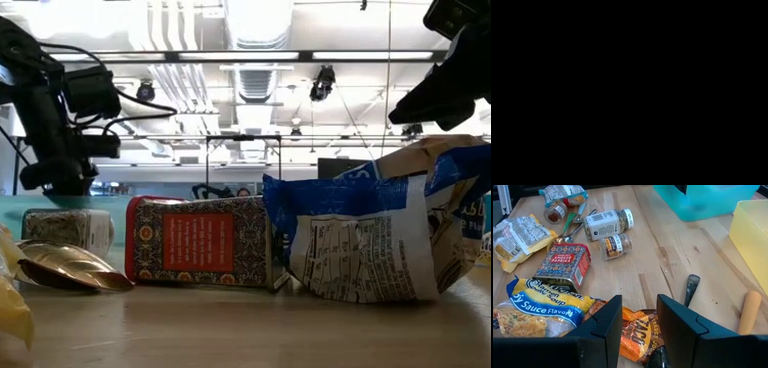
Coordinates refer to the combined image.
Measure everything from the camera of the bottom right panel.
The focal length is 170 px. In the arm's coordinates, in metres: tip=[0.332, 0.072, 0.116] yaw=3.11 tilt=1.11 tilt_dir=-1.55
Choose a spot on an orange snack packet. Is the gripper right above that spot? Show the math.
Orange snack packet: at (635, 333)
Spot straight below the gripper: (647, 358)
Gap right in the picture ≈ -0.012 m
Gap up in the picture ≈ 0.030 m
Picture right, in the arm's axes = (cos(yaw), sin(yaw)) = (cos(3.11), sin(3.11)) = (-1.000, 0.032)
Picture up, in the arm's axes = (-sin(yaw), cos(yaw)) = (-0.032, -1.000)
Move = gap right × picture right + gap up × picture up = -0.012 × (-1.000, 0.032) + 0.030 × (-0.032, -1.000) = (0.011, -0.030) m
Target = tip + move = (0.332, 0.072) + (0.011, -0.030) = (0.343, 0.042) m
Length of the move = √(0.011² + (-0.030)²) = 0.032 m
Lined up (within 0.02 m)? 0.032 ≥ 0.02, so no
